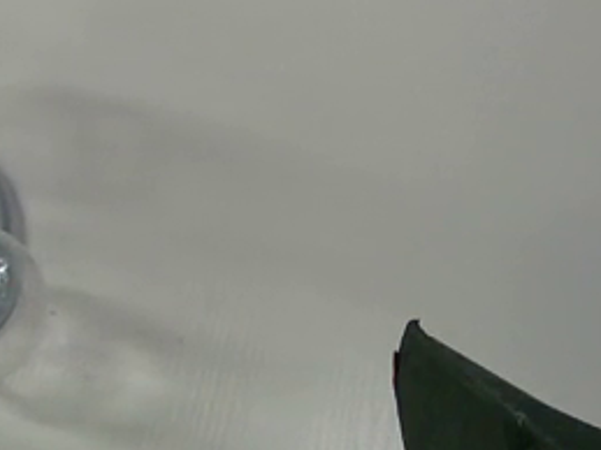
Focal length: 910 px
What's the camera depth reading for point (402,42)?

0.577 metres.

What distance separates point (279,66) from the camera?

0.568 metres.

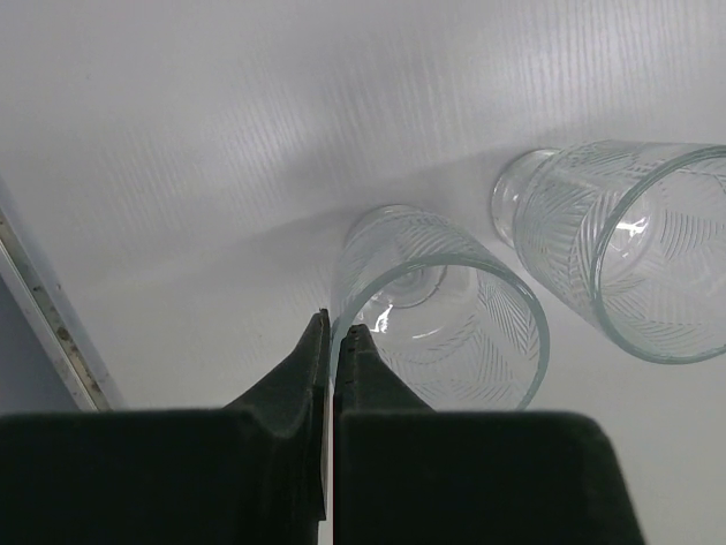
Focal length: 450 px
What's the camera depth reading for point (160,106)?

0.210 metres.

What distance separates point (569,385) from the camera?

0.275 metres.

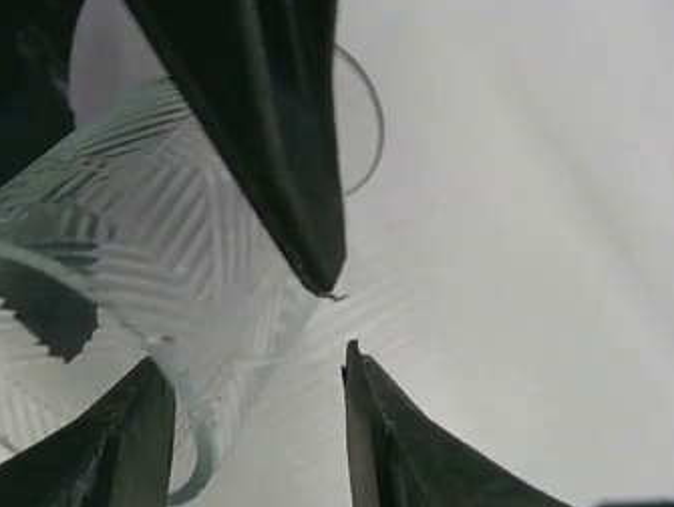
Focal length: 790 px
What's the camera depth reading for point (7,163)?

0.174 metres.

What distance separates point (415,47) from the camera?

0.296 metres.

